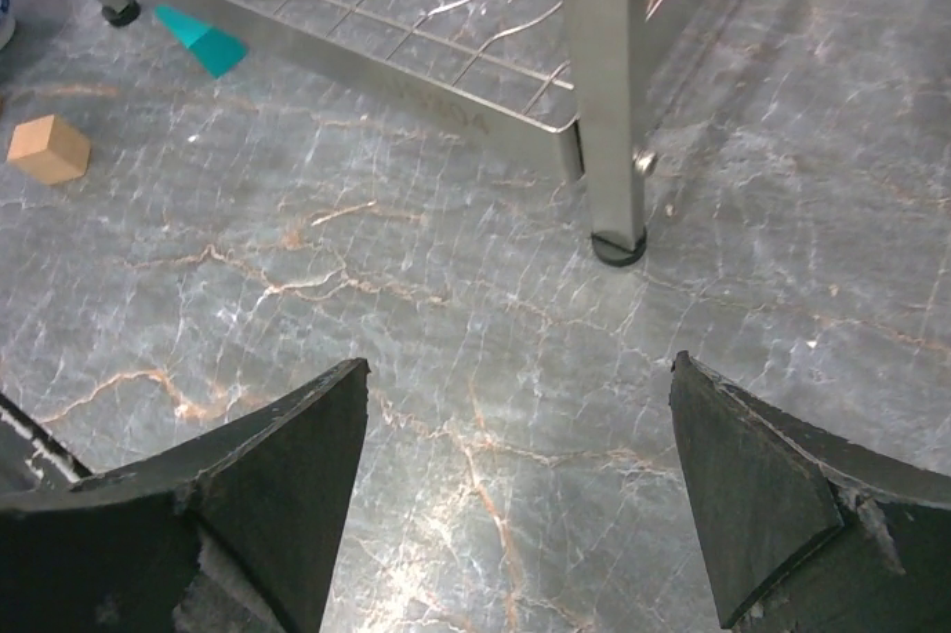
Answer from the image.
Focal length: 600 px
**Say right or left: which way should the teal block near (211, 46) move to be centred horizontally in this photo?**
Right.

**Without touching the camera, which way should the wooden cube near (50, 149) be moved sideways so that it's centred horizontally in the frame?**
Right.

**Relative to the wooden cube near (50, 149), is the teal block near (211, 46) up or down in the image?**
Up.

